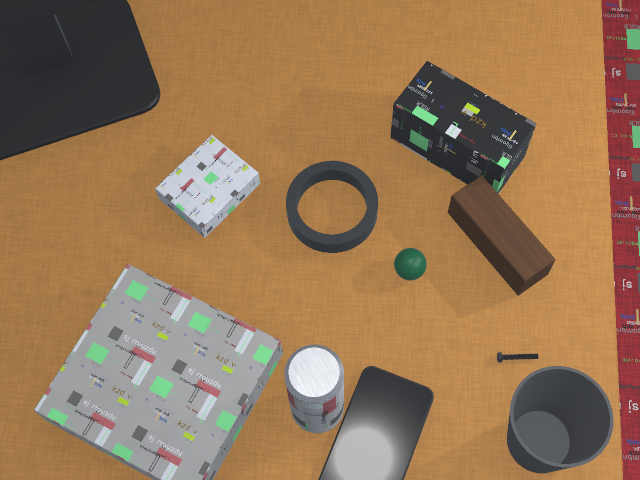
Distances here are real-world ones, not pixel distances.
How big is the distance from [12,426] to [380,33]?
1.968 ft

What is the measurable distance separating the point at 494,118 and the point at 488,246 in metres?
0.13

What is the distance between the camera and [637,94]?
219.6 centimetres

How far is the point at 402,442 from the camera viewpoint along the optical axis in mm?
978

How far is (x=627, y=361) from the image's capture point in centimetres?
196.1

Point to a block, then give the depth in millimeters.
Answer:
(500,235), 1021 millimeters

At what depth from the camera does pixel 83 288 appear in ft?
3.46

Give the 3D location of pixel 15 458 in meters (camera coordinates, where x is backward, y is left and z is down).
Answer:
(-0.987, 0.302, 0.216)

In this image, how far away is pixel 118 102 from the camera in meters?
1.13

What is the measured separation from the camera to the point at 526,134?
1.03 m

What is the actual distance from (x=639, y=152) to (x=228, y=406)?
145.7cm

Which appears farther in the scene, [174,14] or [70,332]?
[174,14]

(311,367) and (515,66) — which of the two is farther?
(515,66)

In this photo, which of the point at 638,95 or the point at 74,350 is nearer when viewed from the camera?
the point at 74,350

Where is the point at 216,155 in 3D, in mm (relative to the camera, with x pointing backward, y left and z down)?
(-1083, 112, -92)

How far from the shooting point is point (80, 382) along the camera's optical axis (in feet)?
3.17

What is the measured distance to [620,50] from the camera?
2242 mm

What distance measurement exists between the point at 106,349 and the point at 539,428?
434 millimetres

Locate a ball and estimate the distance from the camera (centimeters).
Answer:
(410, 264), 102.4 centimeters
